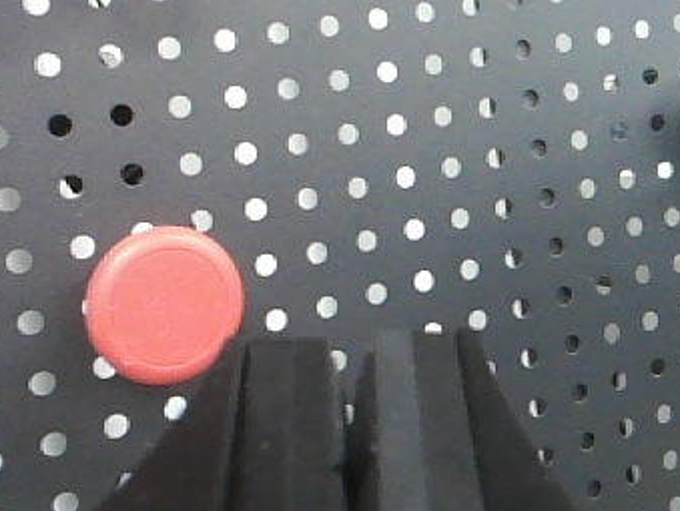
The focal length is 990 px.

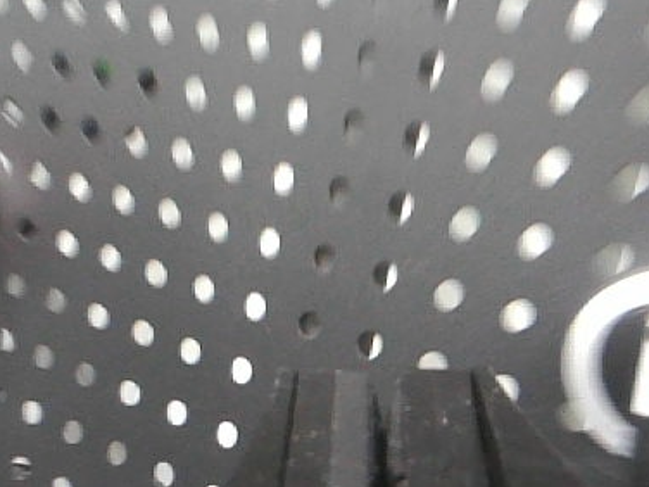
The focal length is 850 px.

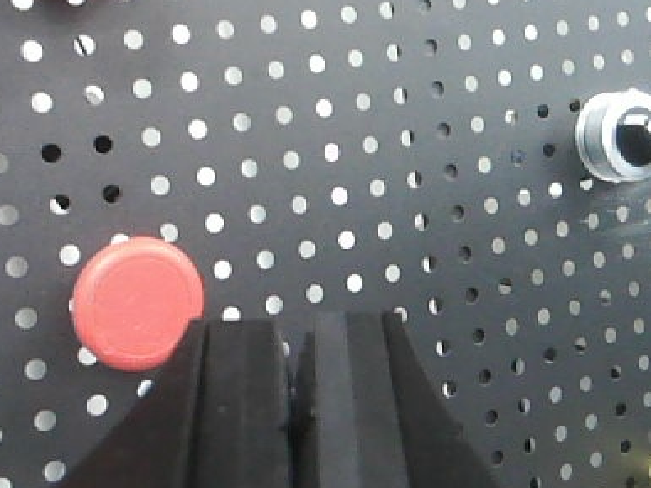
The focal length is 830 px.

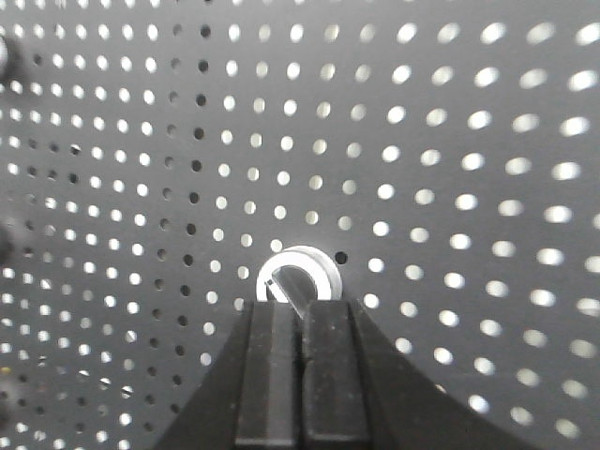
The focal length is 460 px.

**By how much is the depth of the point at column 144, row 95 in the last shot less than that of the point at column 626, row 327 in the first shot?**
9.8 centimeters

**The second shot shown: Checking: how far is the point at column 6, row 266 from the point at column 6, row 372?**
3.0 centimeters

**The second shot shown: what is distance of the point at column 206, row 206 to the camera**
21.6 centimeters

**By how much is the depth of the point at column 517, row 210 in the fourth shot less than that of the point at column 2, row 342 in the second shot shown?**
7.0 centimeters

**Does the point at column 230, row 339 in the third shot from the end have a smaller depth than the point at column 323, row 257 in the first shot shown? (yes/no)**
yes

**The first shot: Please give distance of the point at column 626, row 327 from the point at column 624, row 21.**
10.2 centimeters

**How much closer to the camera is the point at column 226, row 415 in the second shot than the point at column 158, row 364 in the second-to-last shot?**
4.6 centimeters

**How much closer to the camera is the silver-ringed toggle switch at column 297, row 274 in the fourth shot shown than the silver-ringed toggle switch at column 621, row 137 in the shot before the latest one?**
13.7 centimeters

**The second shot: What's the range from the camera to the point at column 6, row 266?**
24.9 centimeters

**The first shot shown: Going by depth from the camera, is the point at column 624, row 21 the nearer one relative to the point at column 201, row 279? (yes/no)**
no

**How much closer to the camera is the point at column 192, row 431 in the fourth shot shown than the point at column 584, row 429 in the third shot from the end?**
10.6 centimeters

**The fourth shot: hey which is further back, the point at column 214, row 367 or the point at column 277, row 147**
the point at column 277, row 147

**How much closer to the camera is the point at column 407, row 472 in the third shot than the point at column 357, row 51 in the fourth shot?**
11.1 centimeters

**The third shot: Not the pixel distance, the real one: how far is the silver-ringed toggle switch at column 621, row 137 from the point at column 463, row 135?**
6.7 centimeters

